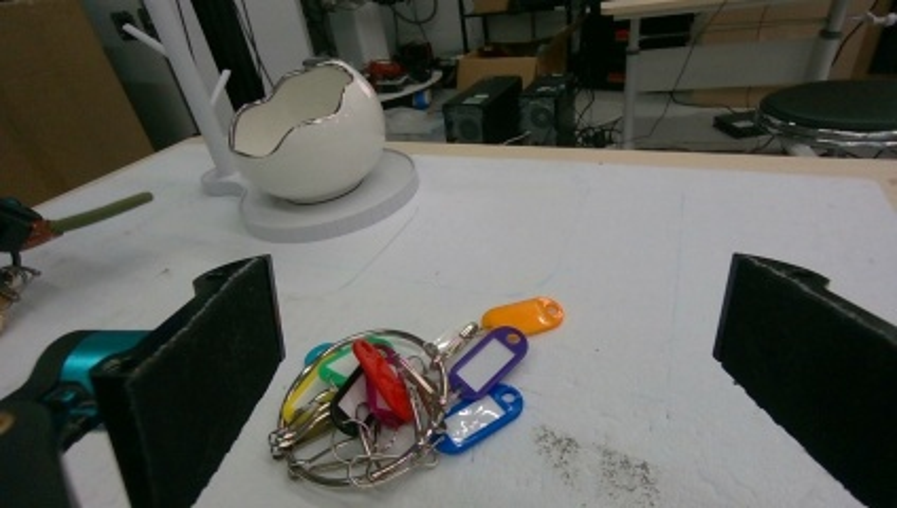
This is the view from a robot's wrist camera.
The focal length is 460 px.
Of the white bowl and the orange tag, the more distant from the viewpoint is the white bowl.
Going straight from the orange tag located at (534, 314) to the white bowl located at (307, 140) covers 8.3 in.
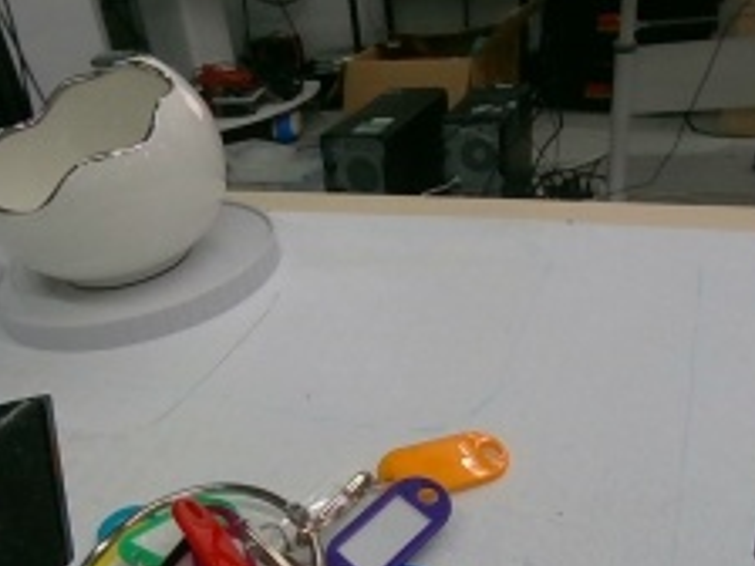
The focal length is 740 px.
Of the orange tag and the white bowl, the more distant from the viewpoint is the white bowl.
Going straight from the orange tag located at (460, 459) to the white bowl located at (99, 176) covers 8.4 in.
